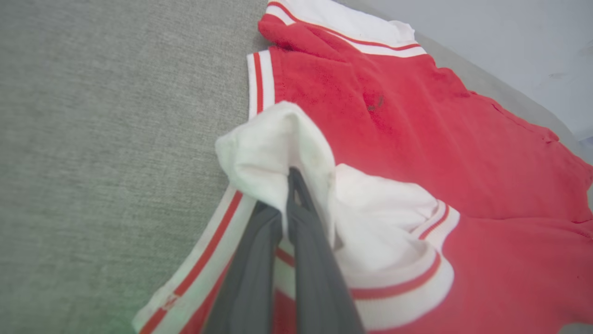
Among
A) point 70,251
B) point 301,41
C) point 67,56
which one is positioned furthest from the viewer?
point 301,41

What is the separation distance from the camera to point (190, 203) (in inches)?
4.02

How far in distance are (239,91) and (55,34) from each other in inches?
3.89

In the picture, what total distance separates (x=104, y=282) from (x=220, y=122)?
0.085 m

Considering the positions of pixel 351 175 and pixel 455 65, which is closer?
pixel 351 175

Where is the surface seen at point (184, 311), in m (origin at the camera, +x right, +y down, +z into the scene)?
(-0.043, 0.059, 0.087)

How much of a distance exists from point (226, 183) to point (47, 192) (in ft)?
0.227

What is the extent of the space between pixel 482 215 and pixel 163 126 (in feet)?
0.790

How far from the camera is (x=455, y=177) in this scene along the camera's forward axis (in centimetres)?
18.4

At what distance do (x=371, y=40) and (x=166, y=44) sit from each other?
16.7cm

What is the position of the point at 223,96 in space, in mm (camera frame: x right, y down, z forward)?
(-41, -36, 132)

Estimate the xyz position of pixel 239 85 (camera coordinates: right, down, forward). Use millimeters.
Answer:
(-34, -46, 140)

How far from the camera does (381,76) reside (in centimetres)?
18.3

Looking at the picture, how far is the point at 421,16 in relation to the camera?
1.526 feet

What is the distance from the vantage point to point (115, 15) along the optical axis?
5.12 inches

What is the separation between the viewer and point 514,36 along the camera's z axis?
0.487 meters

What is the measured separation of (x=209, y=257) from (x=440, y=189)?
0.167 m

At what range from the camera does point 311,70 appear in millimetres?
147

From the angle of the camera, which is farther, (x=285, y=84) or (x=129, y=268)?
(x=285, y=84)

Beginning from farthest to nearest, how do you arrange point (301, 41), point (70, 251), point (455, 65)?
point (455, 65), point (301, 41), point (70, 251)

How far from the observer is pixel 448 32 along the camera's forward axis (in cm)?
49.3

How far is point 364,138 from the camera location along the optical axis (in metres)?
0.143

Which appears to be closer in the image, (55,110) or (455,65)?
(55,110)
